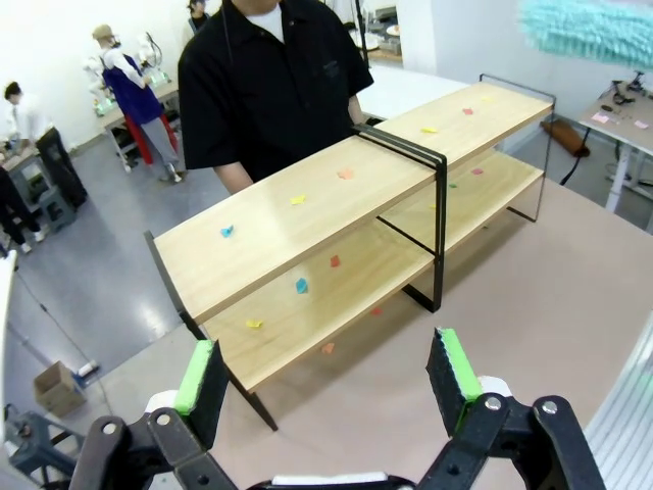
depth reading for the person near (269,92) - 0.7 m
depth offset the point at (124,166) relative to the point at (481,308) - 2.8 m
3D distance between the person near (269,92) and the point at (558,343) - 0.8 m
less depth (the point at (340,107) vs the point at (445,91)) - the point at (340,107)
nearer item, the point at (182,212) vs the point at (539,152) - the point at (539,152)
